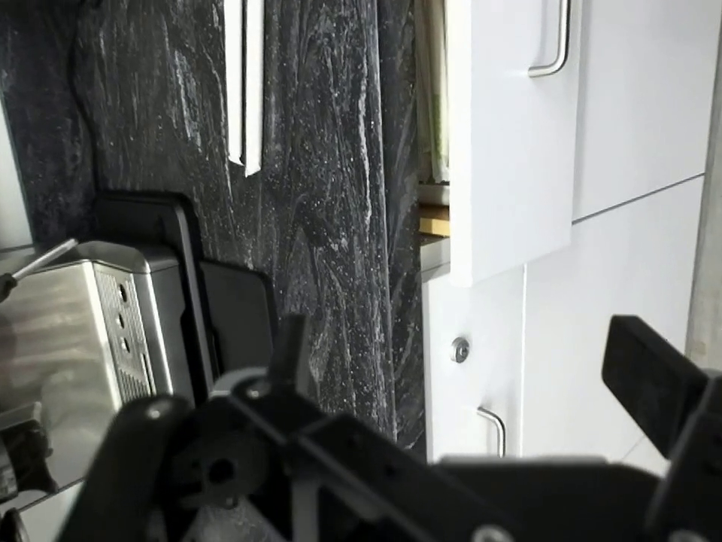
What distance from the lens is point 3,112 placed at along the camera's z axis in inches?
30.39

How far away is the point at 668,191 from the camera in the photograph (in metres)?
0.83

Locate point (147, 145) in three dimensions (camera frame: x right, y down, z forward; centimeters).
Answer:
(-26.8, -15.7, 68.8)

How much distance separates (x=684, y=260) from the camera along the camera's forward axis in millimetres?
948

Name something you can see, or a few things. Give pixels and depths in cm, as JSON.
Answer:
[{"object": "handle", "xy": [564, 38], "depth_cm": 40.9}]

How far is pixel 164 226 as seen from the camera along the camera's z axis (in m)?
0.66

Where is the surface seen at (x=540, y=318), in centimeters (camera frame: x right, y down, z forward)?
(19.8, 5.2, 61.5)

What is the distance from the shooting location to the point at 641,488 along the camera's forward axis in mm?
90

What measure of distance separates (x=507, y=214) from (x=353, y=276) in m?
0.13

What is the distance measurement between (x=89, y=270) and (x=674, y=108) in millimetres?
829

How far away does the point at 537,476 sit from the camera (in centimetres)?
9.3

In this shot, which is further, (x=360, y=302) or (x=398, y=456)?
(x=360, y=302)

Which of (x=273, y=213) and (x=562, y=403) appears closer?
(x=273, y=213)

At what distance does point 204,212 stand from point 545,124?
1.195 ft

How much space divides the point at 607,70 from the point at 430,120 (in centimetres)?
31.4

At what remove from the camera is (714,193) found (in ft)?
3.38

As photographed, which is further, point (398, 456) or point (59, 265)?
point (59, 265)

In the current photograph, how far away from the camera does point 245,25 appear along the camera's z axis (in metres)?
0.47
